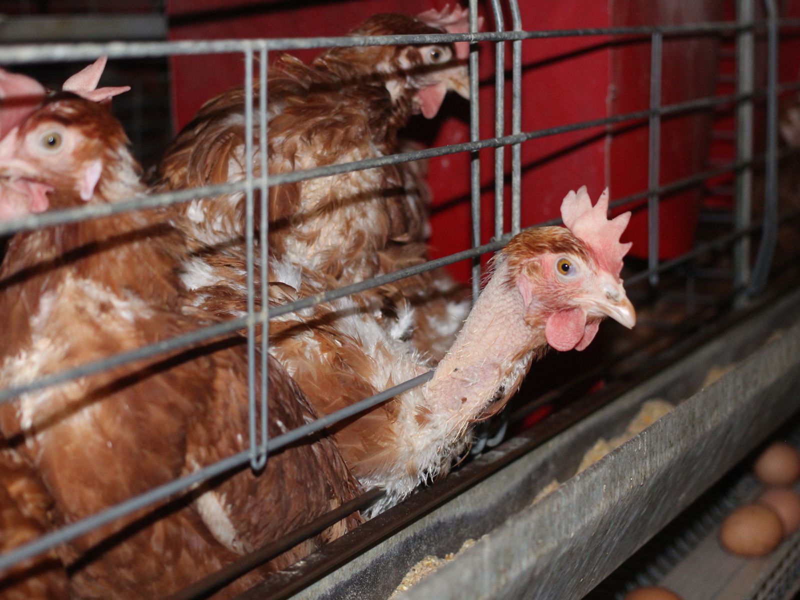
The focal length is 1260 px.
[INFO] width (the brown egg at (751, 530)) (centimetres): 4.8
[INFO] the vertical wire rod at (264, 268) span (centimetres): 28.1
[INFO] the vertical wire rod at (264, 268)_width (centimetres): 0.4
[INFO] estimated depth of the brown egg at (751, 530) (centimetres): 116.5
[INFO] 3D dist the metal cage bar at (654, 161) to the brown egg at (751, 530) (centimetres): 36.3
